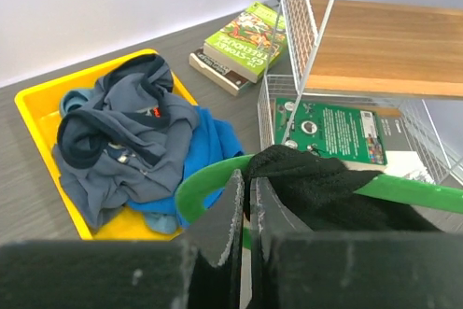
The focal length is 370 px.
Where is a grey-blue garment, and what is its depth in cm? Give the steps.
Location: (120, 149)
Endpoints: (61, 181), (189, 104)
Size in the image = √((189 - 61)² + (181 - 104)²) = 149 px
True size ≈ 20.2 cm
Depth = focal length · true size / size in the image = 370 · 20.2 / 149 = 50.2 cm
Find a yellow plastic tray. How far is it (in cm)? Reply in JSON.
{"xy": [37, 102], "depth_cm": 60.0}
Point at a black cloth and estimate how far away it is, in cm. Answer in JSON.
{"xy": [314, 186], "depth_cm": 15.2}
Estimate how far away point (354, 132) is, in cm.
65.8
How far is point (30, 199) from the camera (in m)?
0.548
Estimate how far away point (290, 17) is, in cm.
49.7
